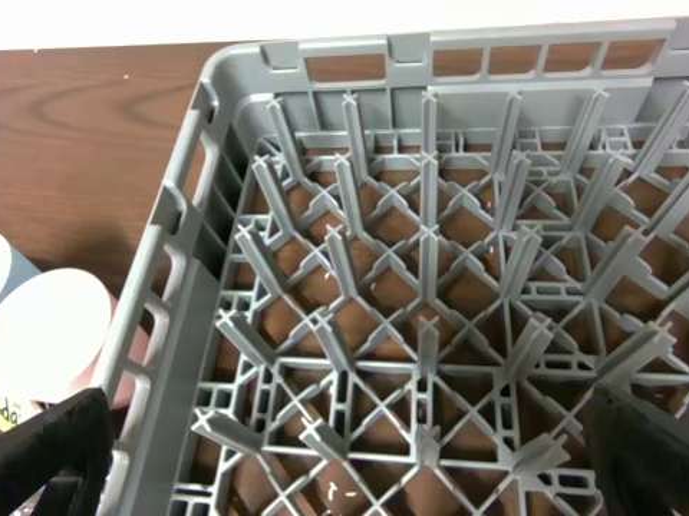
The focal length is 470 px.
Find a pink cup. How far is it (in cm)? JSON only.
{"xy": [45, 331], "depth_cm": 26.2}
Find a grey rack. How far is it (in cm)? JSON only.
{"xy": [658, 141], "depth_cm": 32.1}
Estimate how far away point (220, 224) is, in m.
0.35
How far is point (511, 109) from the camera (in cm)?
32.7
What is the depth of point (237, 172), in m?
0.38
